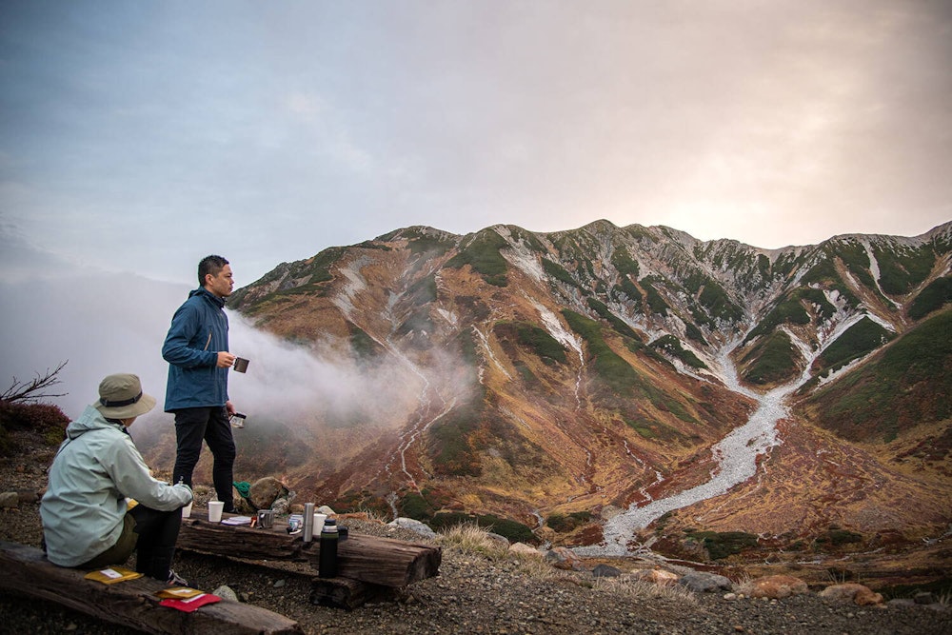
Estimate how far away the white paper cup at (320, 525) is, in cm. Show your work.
Edge pixels: (322, 513), (313, 536)
Real size ≈ 31.7 cm
Size in the image = √((322 − 313)² + (536 − 513)²) = 25 px
Focal length ≈ 480 px
Depth = focal length × real size / size in the image = 480 × 31.7 / 25 = 608.6 cm
